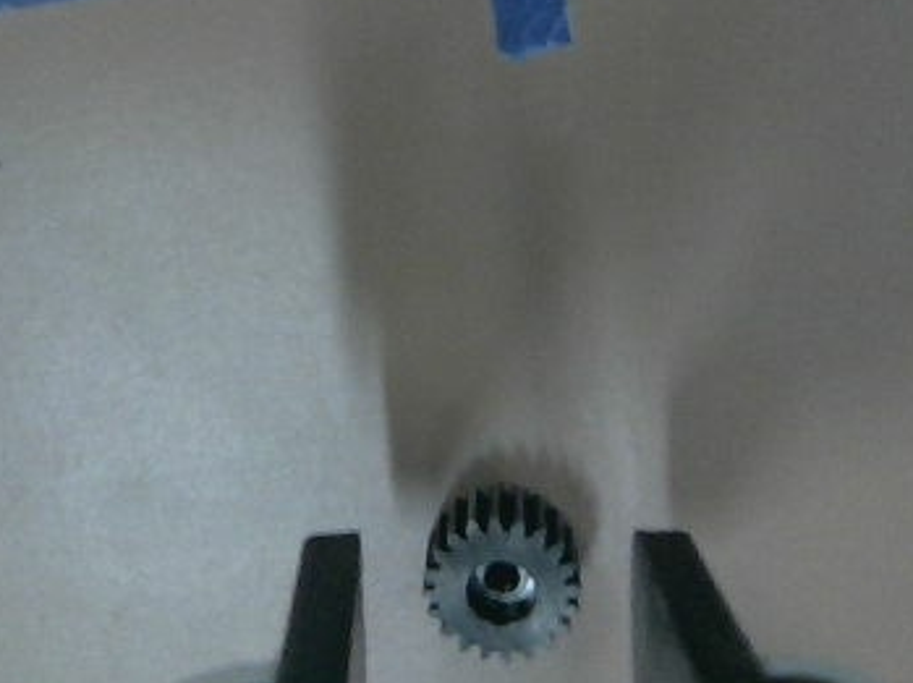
How far away is the gear at [500, 571] from the hand's fingertips? A rough figure will do.
=> About 1 cm
